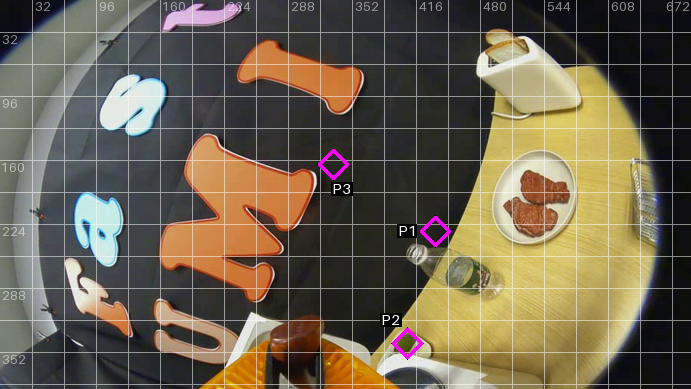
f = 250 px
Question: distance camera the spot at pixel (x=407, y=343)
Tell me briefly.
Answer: 47.5 centimeters.

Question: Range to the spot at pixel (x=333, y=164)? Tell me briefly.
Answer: Looks like 53.8 centimeters.

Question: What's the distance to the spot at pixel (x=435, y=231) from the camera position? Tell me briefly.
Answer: Roughly 61.9 centimeters.

